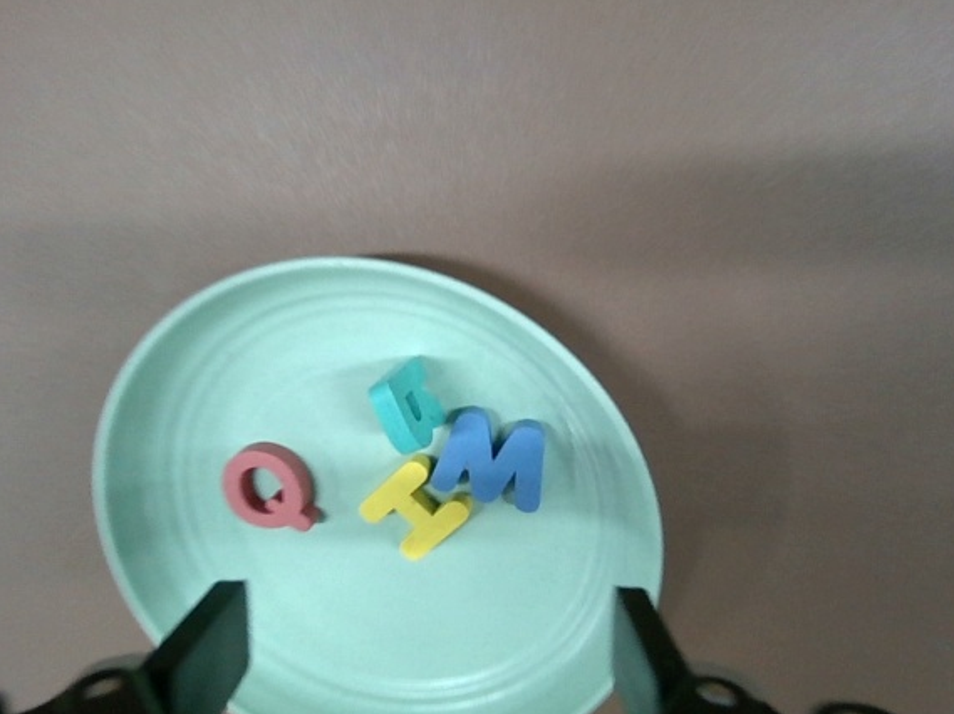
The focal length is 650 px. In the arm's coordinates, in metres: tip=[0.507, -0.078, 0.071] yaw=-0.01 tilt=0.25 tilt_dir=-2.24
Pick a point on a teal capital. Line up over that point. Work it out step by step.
Teal capital: at (404, 403)
Where the gripper would land: (472, 501)
Error right in the picture ≈ -0.016 m
Error up in the picture ≈ 0.043 m
Picture right, in the arm's axes = (cos(yaw), sin(yaw)) = (cos(-0.01), sin(-0.01)) = (1.000, -0.010)
Picture up, in the arm's axes = (-sin(yaw), cos(yaw)) = (0.010, 1.000)
Move = error right * picture right + error up * picture up = -0.016 * (1.000, -0.010) + 0.043 * (0.010, 1.000) = (-0.016, 0.043) m
Goal = tip + move = (0.507, -0.078) + (-0.016, 0.043) = (0.491, -0.035) m
Length of the move = sqrt((-0.016)^2 + 0.043^2) = 0.046 m
Already lined up (within 0.02 m)? 0.046 >= 0.02, so no
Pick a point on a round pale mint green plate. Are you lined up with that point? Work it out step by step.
Round pale mint green plate: at (183, 419)
Where the gripper would land: (472, 501)
Error right in the picture ≈ -0.108 m
Error up in the picture ≈ 0.025 m
Picture right, in the arm's axes = (cos(yaw), sin(yaw)) = (cos(-0.01), sin(-0.01)) = (1.000, -0.010)
Picture up, in the arm's axes = (-sin(yaw), cos(yaw)) = (0.010, 1.000)
Move = error right * picture right + error up * picture up = -0.108 * (1.000, -0.010) + 0.025 * (0.010, 1.000) = (-0.108, 0.026) m
Goal = tip + move = (0.507, -0.078) + (-0.108, 0.026) = (0.399, -0.052) m
Length of the move = sqrt((-0.108)^2 + 0.026^2) = 0.111 m
Lined up (within 0.02 m)? 0.111 >= 0.02, so no
